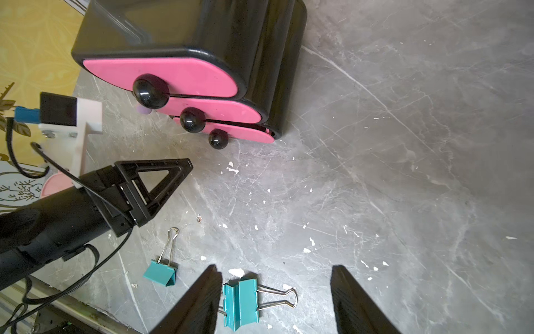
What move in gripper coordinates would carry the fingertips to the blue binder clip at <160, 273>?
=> Left 18.6 centimetres, down 19.4 centimetres and forward 13.9 centimetres.
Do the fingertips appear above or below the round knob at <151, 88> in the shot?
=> Below.
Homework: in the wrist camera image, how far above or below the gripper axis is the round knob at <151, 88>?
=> Up 7.1 centimetres.
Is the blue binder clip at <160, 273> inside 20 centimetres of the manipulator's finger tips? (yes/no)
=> No.
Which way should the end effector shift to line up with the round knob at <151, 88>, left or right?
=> Left.
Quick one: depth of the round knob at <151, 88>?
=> Approximately 17.6 centimetres.
